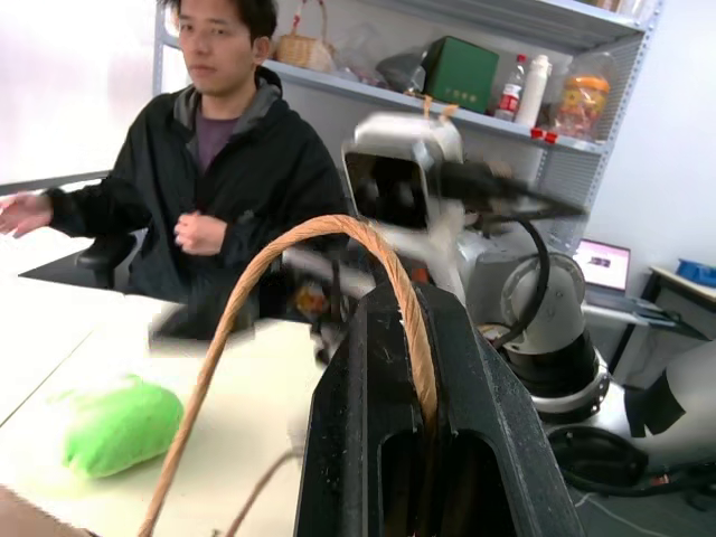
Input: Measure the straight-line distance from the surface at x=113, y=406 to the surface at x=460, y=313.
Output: Around 35.3 cm.
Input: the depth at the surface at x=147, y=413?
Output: About 35.4 cm.
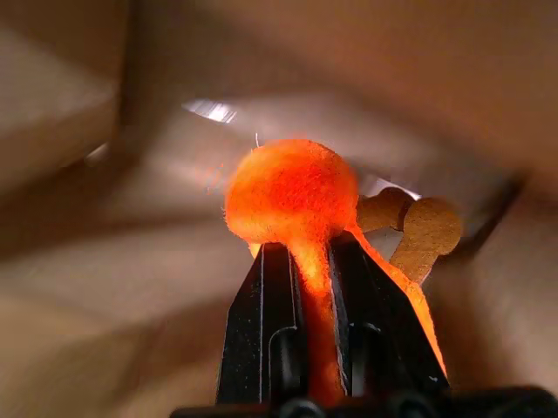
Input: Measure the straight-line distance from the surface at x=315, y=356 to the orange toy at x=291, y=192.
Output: Around 4.1 cm.
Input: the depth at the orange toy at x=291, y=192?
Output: About 9.3 cm.
